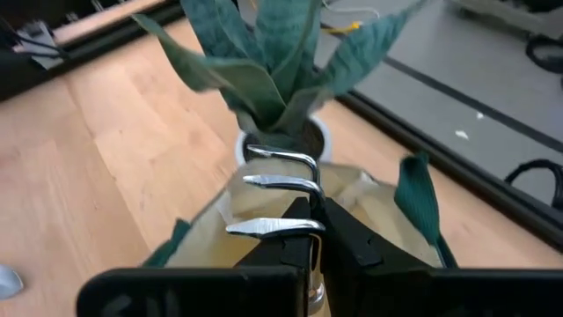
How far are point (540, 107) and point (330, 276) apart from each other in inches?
74.86

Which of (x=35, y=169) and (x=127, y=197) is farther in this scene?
(x=35, y=169)

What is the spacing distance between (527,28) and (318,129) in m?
2.20

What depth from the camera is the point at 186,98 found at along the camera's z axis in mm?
443

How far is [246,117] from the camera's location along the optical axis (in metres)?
0.20

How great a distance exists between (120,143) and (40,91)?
24.0 cm

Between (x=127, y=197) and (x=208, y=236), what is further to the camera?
(x=127, y=197)

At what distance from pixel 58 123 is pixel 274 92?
432mm

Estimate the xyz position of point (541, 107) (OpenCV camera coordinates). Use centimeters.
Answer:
(131.7, -26.7, 143.6)

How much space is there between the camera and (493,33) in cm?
185.2

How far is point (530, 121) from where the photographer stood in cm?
139.4

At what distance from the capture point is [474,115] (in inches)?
57.46

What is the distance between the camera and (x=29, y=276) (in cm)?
29.8

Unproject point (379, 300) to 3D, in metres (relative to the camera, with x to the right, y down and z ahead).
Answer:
(0.017, 0.025, 0.049)

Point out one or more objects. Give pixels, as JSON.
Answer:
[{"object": "rake", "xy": [277, 198]}]

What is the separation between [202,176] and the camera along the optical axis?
1.154ft

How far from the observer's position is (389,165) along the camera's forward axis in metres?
0.34

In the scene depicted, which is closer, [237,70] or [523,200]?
[237,70]
